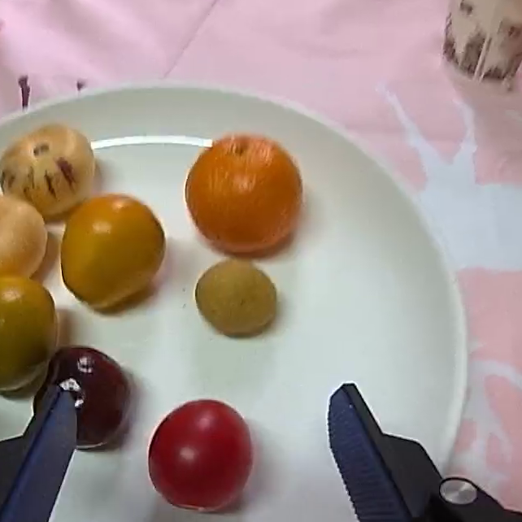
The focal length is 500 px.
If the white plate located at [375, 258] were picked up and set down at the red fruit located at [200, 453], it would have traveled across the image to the left.
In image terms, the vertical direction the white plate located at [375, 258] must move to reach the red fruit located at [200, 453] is down.
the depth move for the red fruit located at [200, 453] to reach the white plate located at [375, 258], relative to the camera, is farther
